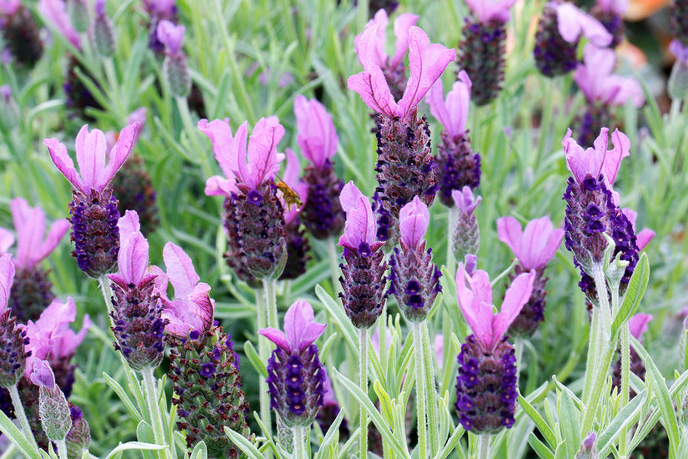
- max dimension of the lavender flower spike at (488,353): 0.038 metres.
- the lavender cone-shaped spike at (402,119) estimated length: 0.053 metres.
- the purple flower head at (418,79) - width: 0.027 metres.
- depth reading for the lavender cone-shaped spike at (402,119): 0.303 metres.
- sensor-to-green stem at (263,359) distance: 0.359 metres.
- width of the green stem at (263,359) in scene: 0.002 metres.
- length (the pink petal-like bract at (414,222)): 0.013 metres.
